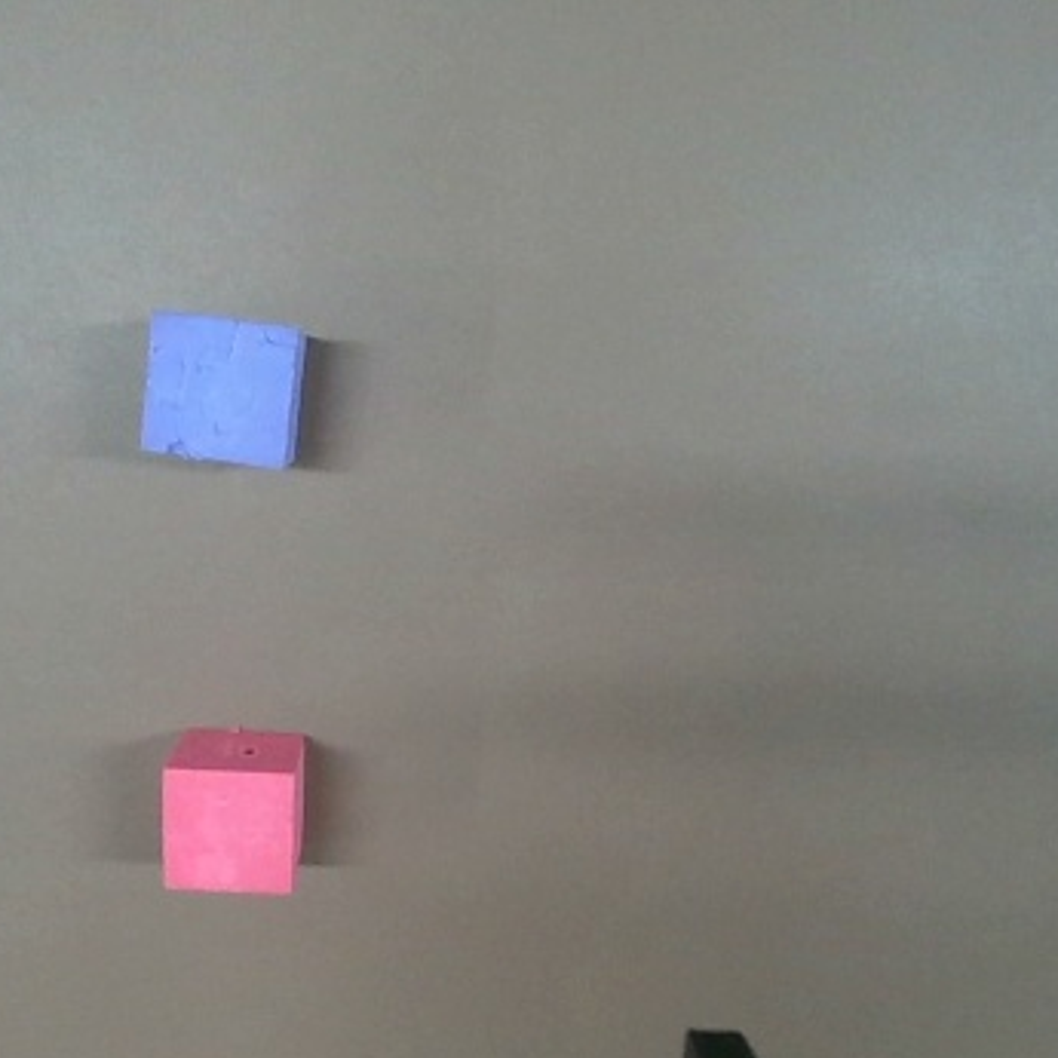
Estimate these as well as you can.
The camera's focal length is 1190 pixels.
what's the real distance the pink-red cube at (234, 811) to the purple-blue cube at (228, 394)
0.185 m

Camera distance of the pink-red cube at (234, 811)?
0.539 m

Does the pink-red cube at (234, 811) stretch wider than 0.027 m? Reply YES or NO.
YES

